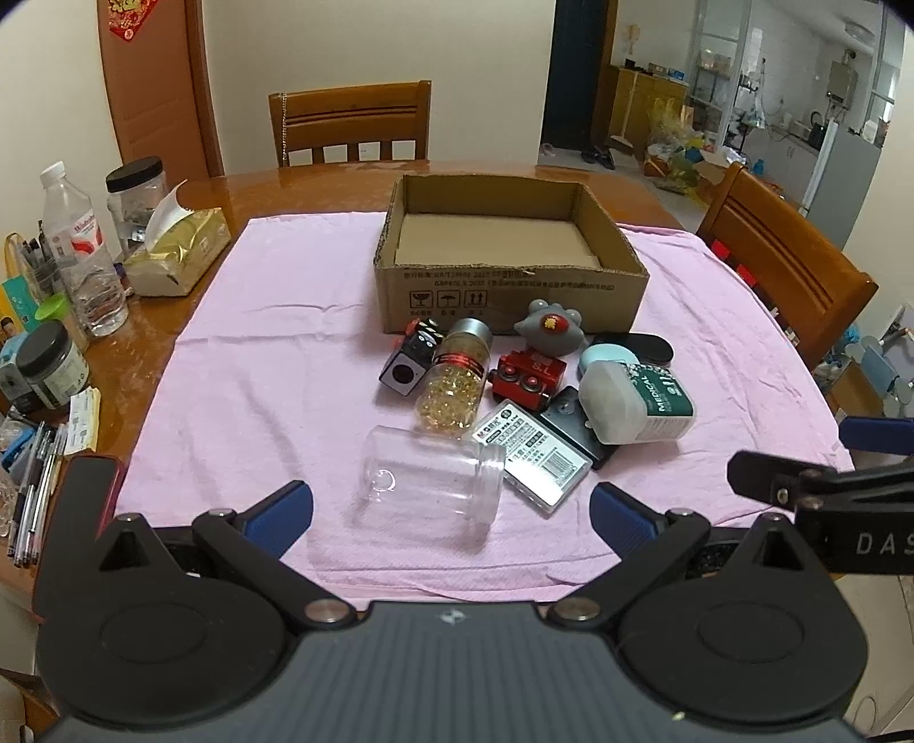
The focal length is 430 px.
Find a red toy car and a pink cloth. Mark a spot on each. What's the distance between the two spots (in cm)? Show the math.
Red toy car: pixel (528, 378), depth ≈ 33.2 cm
Pink cloth: pixel (268, 395), depth ≈ 34.5 cm
Difference across the image ≈ 22.0 cm
Depth difference = 34.5 - 33.2 = 1.3 cm
Distance = √(difference across the image² + depth difference²) = √(22.0² + 1.3²) = 22.0 cm
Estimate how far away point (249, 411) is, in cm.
33.3
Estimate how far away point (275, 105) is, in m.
0.779
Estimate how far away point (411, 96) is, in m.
0.839
